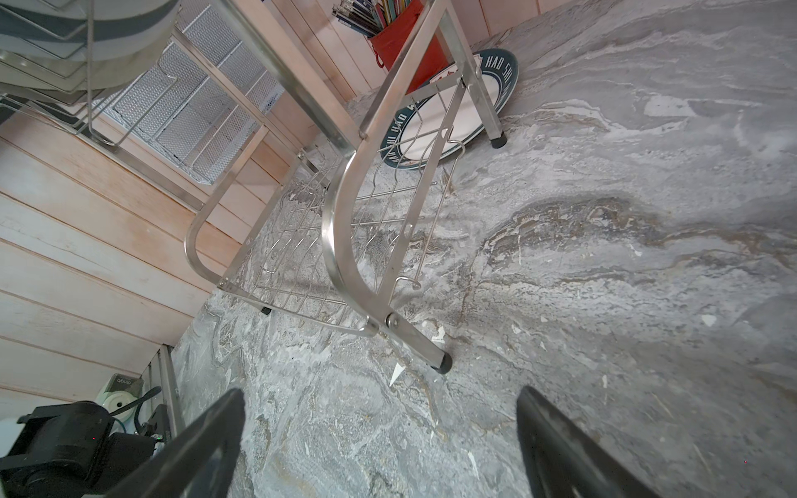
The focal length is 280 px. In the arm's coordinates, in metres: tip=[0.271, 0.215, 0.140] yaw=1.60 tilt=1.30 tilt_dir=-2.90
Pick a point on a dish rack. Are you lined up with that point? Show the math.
Dish rack: pixel (341, 234)
Spot straight below the gripper: (502, 455)
Gap right in the image ≈ -0.014 m
Gap up in the image ≈ 0.075 m
Image right, in the arm's axes = (cos(yaw), sin(yaw)) = (cos(1.60), sin(1.60)) = (-0.029, 1.000)
Image up, in the arm's axes = (-sin(yaw), cos(yaw)) = (-1.000, -0.029)
Move = gap right * image right + gap up * image up = -0.014 * (-0.029, 1.000) + 0.075 * (-1.000, -0.029) = (-0.075, -0.016) m
Goal = tip + move = (0.271, 0.215) + (-0.075, -0.016) = (0.196, 0.199) m
Distance to move = sqrt((-0.075)^2 + (-0.016)^2) = 0.077 m
Lined up (within 0.02 m)? 0.077 >= 0.02, so no
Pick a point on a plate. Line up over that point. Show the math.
Plate: pixel (494, 61)
Spot straight below the gripper: (502, 455)
Gap right in the image ≈ 0.122 m (as if seen from straight overhead; perspective puts the point's pixel left of the landing spot)
Gap up in the image ≈ 0.383 m
Image right, in the arm's axes = (cos(yaw), sin(yaw)) = (cos(1.60), sin(1.60)) = (-0.029, 1.000)
Image up, in the arm's axes = (-sin(yaw), cos(yaw)) = (-1.000, -0.029)
Move = gap right * image right + gap up * image up = 0.122 * (-0.029, 1.000) + 0.383 * (-1.000, -0.029) = (-0.387, 0.111) m
Goal = tip + move = (0.271, 0.215) + (-0.387, 0.111) = (-0.116, 0.326) m
Distance to move = sqrt((-0.387)^2 + 0.111^2) = 0.403 m
Lined up to begin with (within 0.02 m)? 0.403 >= 0.02, so no
